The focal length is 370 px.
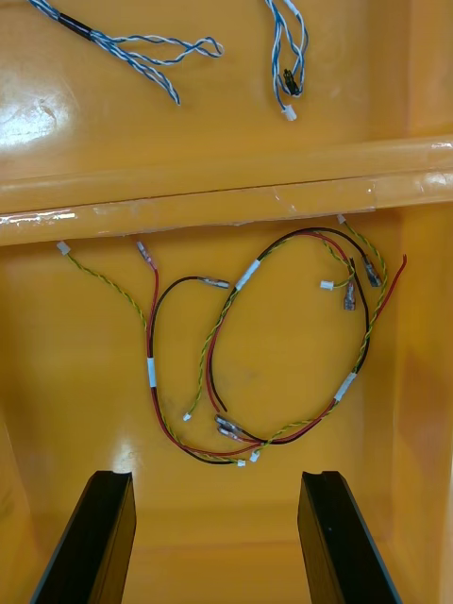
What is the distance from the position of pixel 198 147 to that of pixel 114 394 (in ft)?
0.61

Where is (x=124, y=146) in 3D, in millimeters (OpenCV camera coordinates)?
(-59, -97, 233)

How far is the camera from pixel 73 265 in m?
0.26

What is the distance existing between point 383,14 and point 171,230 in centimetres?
17.6

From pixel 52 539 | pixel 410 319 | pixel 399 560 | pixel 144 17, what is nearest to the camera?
pixel 144 17

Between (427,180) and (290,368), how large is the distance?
150 millimetres

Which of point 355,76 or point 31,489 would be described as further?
point 31,489

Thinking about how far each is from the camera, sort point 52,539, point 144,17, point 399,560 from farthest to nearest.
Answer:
point 52,539 > point 399,560 > point 144,17

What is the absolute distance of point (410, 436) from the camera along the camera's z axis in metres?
0.26

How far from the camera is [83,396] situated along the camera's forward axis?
0.28 meters

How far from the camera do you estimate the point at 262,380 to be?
0.898ft

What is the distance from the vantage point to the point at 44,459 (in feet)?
0.97

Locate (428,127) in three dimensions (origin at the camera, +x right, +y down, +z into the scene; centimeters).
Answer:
(11.7, -9.7, 20.5)

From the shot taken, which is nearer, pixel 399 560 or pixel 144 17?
pixel 144 17

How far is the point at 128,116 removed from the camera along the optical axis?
0.23m

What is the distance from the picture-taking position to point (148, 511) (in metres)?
0.31

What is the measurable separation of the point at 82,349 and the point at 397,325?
0.23 meters

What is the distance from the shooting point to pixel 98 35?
0.698 feet

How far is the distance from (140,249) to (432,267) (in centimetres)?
17.9

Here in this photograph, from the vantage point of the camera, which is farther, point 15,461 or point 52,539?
point 52,539

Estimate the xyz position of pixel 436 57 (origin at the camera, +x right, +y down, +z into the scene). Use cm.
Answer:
(11.5, -12.9, 19.5)

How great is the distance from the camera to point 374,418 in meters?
0.28

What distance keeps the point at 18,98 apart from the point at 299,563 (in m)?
0.39
